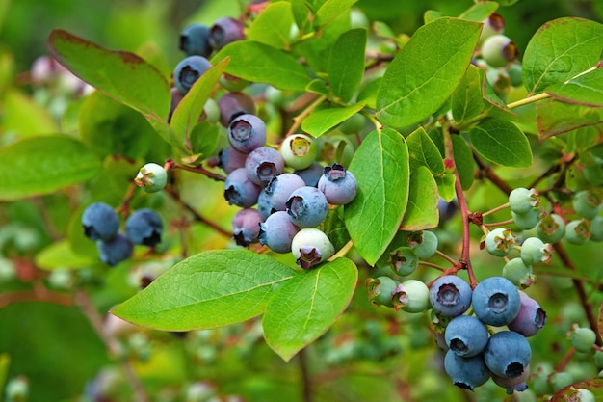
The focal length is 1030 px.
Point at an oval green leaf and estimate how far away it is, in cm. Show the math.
Position in the image: (207, 292)
Opposite edges: (111, 311), (292, 269)
Size in pixels = √((292 − 111)² + (311 − 269)²) = 186 px
True size ≈ 5.6 cm
Depth = focal length × true size / size in pixels = 1030 × 5.6 / 186 = 31.0 cm
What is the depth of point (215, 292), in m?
0.309
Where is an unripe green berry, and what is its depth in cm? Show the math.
Position in the image: (411, 296)
Opposite edges: (393, 295), (429, 297)
Size in pixels = √((429 − 393)² + (297 − 295)²) = 36 px
True size ≈ 1.1 cm
Depth = focal length × true size / size in pixels = 1030 × 1.1 / 36 = 31.5 cm
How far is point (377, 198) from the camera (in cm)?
30.8
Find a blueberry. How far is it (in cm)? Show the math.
Position in the image: (496, 301)
Opposite edges: (482, 281), (510, 321)
Size in pixels = √((510 − 482)² + (321 − 281)²) = 49 px
True size ≈ 1.4 cm
Depth = focal length × true size / size in pixels = 1030 × 1.4 / 49 = 29.4 cm
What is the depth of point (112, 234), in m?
0.392
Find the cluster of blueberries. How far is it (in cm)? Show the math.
Position in the image: (282, 191)
Opposite edges: (230, 121), (330, 254)
Size in pixels = √((330 − 230)² + (254 − 121)²) = 166 px
True size ≈ 5.3 cm
Depth = focal length × true size / size in pixels = 1030 × 5.3 / 166 = 32.9 cm
